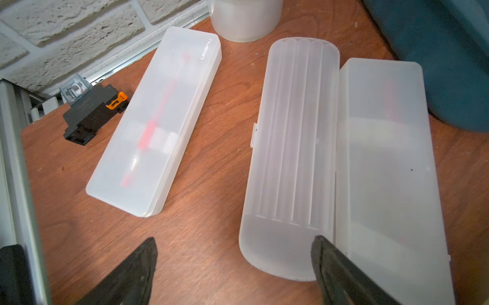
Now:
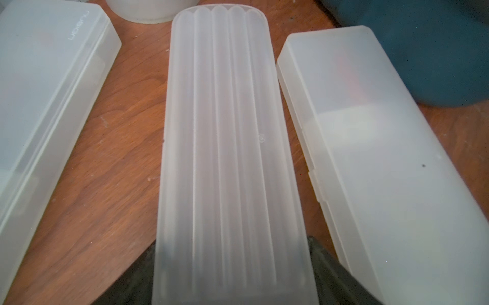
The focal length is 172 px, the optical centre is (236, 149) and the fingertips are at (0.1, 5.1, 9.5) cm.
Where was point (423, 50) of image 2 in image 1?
[454, 86]
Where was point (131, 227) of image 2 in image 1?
[227, 175]
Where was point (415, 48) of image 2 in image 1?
[449, 84]
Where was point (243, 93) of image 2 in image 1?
[311, 106]
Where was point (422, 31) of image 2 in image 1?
[454, 73]
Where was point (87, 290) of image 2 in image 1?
[205, 202]
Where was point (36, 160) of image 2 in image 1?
[185, 130]
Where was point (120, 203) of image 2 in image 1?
[221, 161]
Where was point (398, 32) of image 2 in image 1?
[438, 71]
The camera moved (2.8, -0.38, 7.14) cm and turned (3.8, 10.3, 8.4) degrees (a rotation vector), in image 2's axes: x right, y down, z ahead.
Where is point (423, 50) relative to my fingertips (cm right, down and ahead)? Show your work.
In image 1: (454, 86)
Lens distortion: small
With the camera's turn undone = (454, 86) rotated by (-3.8, -10.3, -8.4) degrees = (376, 85)
Shift in x = 376 − 423 = -47 px
Pixels from centre = 376 − 236 = 140 px
Depth = (focal length × move right − pixels from centre × move ahead) ÷ shift = (172 × 2.8 − 140 × 7.14) ÷ (-47) = (481.6 − 999.6) ÷ (-47) = -518 ÷ (-47) = 11.0 cm
Right of the camera ≈ 12.1 cm
Down from the camera ≈ -6.0 cm
From the fingertips = (right, down, depth) − fingertips = (12.1, -6.0, 11.0) − (0.1, 5.1, 9.5) = (12.0, -11.1, 1.5) cm
Would closing now pinch that exact spot? no
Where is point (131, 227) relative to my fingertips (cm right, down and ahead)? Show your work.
In image 1: (227, 175)
Lens distortion: small
With the camera's turn undone = (227, 175) rotated by (-3.8, -10.3, -8.4) degrees = (200, 191)
Shift in x = 200 − 131 = 69 px
Pixels from centre = 200 − 236 = -36 px
Depth = (focal length × move right − pixels from centre × move ahead) ÷ shift = (172 × 2.8 − (-36) × 7.14) ÷ 69 = (481.6 − (-257.04)) ÷ 69 = 738.64 ÷ 69 = 10.7 cm
Right of the camera ≈ -6.5 cm
Down from the camera ≈ 4.5 cm
From the fingertips = (right, down, depth) − fingertips = (-6.5, 4.5, 10.7) − (0.1, 5.1, 9.5) = (-6.6, -0.6, 1.2) cm
Would closing now pinch that exact spot? no
